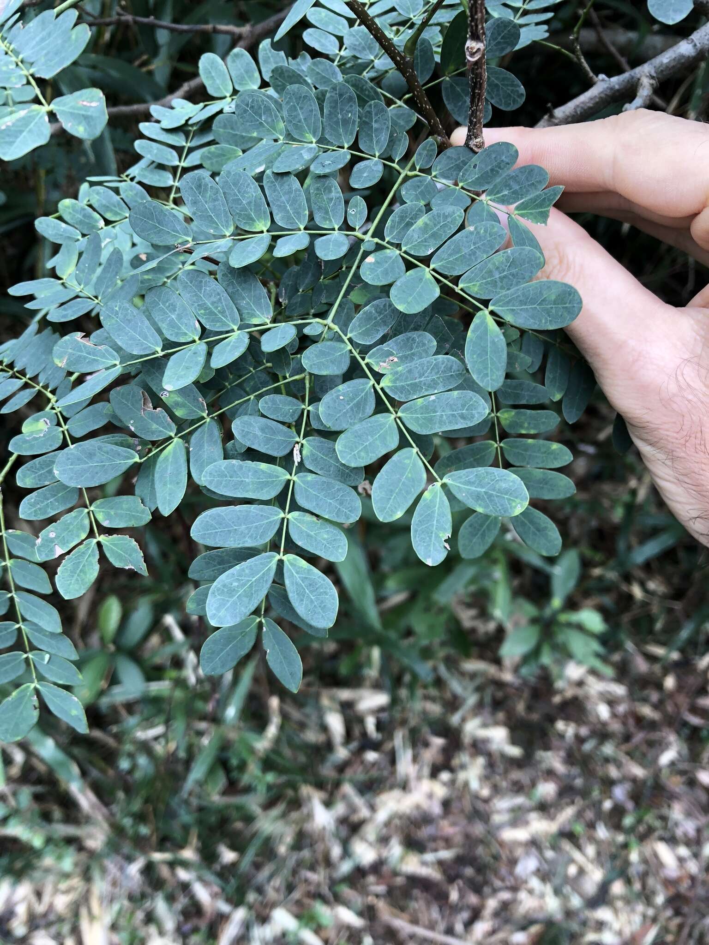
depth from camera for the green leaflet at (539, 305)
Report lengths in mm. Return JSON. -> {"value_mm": 280}
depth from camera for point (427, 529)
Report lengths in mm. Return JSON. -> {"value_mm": 273}
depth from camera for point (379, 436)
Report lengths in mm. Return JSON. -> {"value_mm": 276}
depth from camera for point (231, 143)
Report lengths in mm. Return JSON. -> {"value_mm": 314}
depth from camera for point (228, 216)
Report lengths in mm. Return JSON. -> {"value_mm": 295}
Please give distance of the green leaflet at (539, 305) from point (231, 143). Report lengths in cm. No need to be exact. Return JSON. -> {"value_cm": 12}
